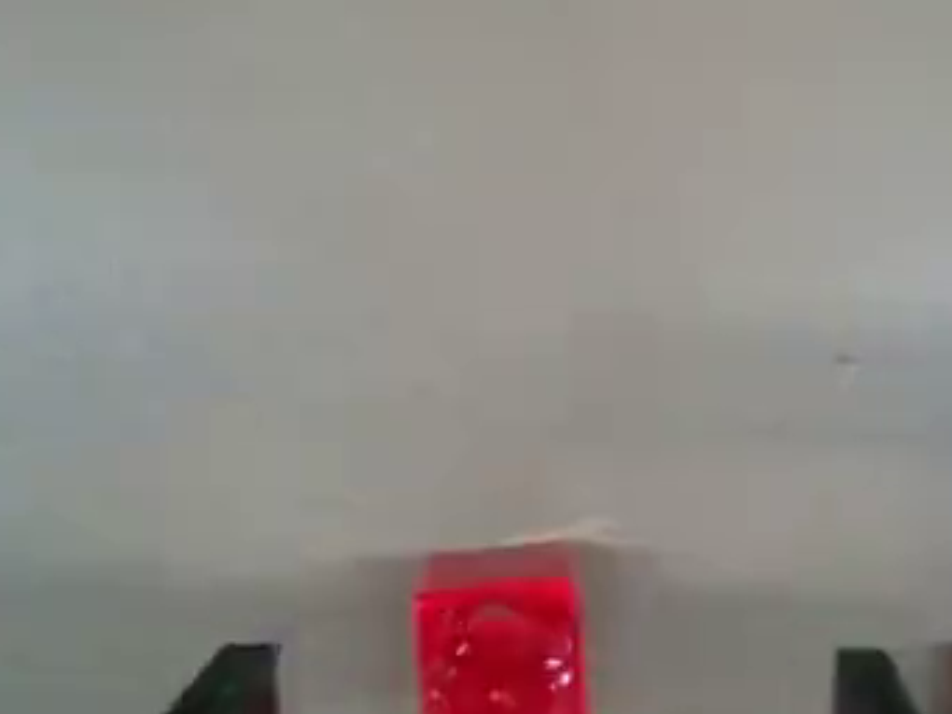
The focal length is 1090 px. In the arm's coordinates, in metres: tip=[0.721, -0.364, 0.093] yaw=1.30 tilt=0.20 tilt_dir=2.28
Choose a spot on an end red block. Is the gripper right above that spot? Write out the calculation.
End red block: at (505, 670)
Where the gripper would land: (549, 602)
Gap right in the picture ≈ -0.009 m
Gap up in the picture ≈ -0.010 m
Picture right, in the arm's axes = (cos(yaw), sin(yaw)) = (cos(1.30), sin(1.30)) = (0.267, 0.964)
Picture up, in the arm's axes = (-sin(yaw), cos(yaw)) = (-0.964, 0.267)
Move = gap right × picture right + gap up × picture up = -0.009 × (0.267, 0.964) + (-0.010) × (-0.964, 0.267) = (0.007, -0.011) m
Target = tip + move = (0.721, -0.364) + (0.007, -0.011) = (0.728, -0.375) m
Distance to move = √(0.007² + (-0.011)²) = 0.013 m
Lined up (within 0.02 m)? 0.013 < 0.02, so yes
